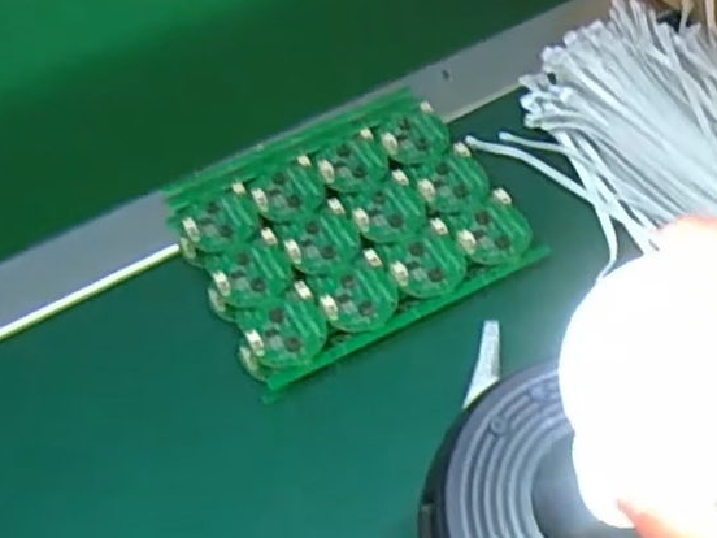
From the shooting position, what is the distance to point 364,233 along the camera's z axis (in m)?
0.430

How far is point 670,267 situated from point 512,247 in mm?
196

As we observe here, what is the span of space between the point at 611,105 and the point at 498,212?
0.273 ft

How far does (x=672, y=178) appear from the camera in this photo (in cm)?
43.3

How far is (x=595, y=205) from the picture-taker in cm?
44.6

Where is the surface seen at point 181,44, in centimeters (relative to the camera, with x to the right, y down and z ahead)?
(-20.1, -25.4, 105.2)

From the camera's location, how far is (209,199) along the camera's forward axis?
1.461 ft

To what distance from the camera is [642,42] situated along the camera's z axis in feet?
1.524

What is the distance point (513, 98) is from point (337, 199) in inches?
4.61

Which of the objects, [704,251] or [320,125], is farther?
[320,125]

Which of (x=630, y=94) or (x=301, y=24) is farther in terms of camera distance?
(x=301, y=24)

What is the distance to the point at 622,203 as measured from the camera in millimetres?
444

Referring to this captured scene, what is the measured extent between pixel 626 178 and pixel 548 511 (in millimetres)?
228

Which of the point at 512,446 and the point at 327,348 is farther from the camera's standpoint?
the point at 327,348

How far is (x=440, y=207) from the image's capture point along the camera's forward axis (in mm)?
435

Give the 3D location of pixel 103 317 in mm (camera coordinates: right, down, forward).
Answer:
(-117, 22, 427)

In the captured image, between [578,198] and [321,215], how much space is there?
0.126 metres

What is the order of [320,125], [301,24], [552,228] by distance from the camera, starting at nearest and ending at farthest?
[552,228]
[320,125]
[301,24]

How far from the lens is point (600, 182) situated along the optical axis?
1.482ft

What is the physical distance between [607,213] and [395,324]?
121 millimetres

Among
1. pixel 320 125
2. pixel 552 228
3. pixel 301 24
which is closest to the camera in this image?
pixel 552 228

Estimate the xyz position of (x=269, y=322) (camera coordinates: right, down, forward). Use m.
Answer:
(-0.039, 0.023, 0.401)

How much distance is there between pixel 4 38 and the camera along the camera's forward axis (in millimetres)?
895
